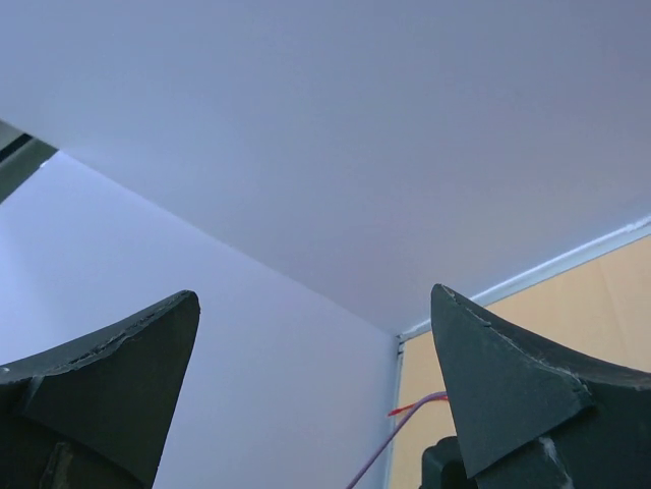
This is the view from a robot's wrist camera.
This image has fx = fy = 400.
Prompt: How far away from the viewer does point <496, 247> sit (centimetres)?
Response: 74 cm

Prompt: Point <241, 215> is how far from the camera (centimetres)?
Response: 81 cm

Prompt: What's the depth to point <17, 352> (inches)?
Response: 25 in

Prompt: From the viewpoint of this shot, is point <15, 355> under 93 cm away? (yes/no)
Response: yes

